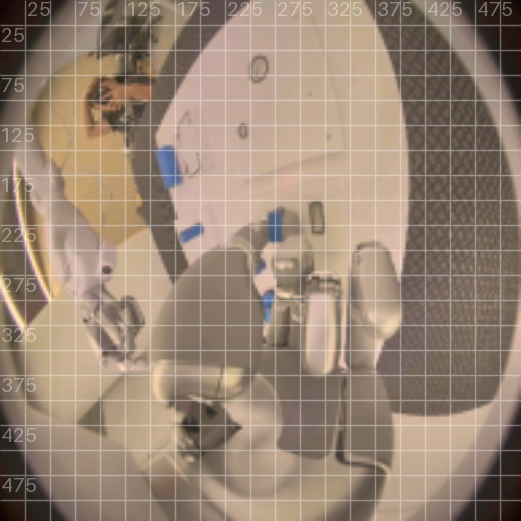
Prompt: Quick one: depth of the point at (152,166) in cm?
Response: ~29.5 centimetres.

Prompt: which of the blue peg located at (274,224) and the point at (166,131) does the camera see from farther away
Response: The point at (166,131).

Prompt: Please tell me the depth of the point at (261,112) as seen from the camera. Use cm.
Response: ~10.6 centimetres.

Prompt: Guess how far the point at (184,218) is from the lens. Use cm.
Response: ~24.5 centimetres.

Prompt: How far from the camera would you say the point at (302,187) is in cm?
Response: ~11.9 centimetres.

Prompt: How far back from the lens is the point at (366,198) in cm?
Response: ~9.3 centimetres.

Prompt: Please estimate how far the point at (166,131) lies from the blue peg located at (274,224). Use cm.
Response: ~26.2 centimetres.

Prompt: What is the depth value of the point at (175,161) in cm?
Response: ~20.5 centimetres.

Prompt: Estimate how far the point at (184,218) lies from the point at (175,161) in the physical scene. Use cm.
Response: ~8.5 centimetres.

